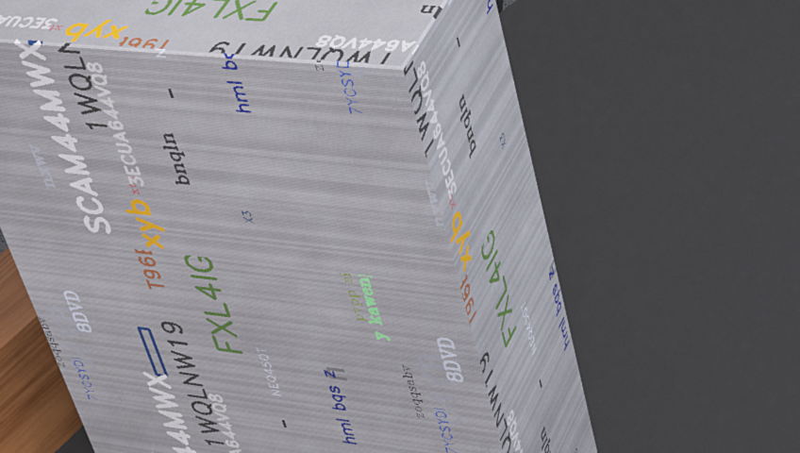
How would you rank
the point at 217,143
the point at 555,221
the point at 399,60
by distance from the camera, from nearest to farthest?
the point at 399,60 < the point at 217,143 < the point at 555,221

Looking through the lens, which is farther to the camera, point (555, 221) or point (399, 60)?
point (555, 221)

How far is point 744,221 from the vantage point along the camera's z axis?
83.3 centimetres

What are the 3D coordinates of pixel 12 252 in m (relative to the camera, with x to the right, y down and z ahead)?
(-0.120, 0.008, 0.691)

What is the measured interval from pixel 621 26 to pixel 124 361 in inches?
12.95

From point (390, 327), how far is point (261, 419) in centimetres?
7.3

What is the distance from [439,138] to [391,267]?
1.84 inches

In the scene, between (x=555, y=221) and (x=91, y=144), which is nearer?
(x=91, y=144)

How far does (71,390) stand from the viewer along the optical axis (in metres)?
0.73

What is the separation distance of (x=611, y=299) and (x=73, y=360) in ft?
0.68

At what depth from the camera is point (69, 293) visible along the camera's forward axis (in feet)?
2.28

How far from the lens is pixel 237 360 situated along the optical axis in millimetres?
683

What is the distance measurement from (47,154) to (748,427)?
256 millimetres

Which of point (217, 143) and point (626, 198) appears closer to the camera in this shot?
point (217, 143)

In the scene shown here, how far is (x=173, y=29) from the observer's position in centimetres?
61.4

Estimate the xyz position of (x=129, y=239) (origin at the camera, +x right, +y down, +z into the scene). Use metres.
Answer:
(-0.081, 0.004, 0.665)

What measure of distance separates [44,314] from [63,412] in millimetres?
116

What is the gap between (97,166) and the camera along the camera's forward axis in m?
0.65

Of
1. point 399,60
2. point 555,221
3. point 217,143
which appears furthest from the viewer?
point 555,221

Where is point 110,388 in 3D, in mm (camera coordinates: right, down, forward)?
(-93, 52, 718)

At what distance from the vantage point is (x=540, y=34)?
958 mm

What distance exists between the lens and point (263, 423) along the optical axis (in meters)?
0.70

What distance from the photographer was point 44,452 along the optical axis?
0.81 metres
